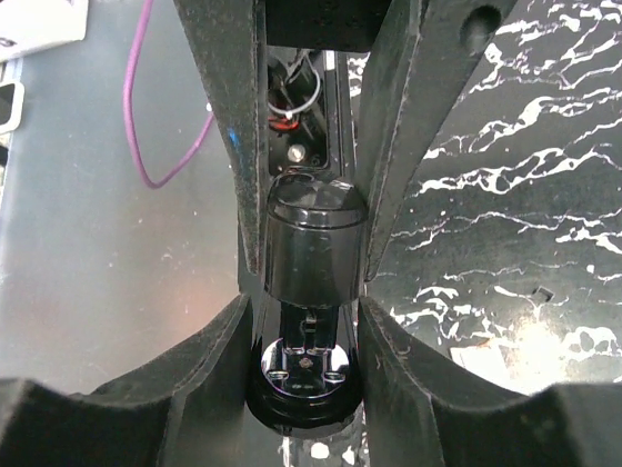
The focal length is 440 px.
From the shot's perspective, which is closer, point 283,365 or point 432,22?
point 432,22

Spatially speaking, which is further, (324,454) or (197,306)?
(197,306)

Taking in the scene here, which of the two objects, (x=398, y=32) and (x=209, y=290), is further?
(x=209, y=290)

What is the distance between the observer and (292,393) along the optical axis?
4.79 inches

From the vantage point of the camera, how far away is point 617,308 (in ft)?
1.165

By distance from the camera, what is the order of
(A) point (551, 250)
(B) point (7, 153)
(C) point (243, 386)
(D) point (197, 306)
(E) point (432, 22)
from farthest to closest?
(B) point (7, 153) → (D) point (197, 306) → (A) point (551, 250) → (C) point (243, 386) → (E) point (432, 22)

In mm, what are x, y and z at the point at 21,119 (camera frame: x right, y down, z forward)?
(-438, -172, 658)

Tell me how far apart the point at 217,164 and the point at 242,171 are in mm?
422

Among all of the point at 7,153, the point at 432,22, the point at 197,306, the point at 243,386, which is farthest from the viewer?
the point at 7,153

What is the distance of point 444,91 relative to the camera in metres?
0.103

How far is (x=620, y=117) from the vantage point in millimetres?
398

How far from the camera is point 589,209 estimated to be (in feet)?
1.258

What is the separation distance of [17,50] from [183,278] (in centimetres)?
48.3

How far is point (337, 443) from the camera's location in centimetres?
39.4

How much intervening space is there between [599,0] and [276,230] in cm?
49.1

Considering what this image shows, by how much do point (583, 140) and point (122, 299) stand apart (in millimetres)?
513

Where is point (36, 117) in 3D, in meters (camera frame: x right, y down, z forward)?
(-0.410, -0.173, 0.649)

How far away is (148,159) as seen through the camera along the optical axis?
55.6 centimetres

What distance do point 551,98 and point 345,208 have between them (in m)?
0.400

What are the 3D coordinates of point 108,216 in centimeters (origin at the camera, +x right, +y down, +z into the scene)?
(-25.7, -2.2, 55.1)

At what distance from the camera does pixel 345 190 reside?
0.122m

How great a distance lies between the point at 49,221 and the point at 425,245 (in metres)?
0.491

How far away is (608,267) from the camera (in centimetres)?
36.6
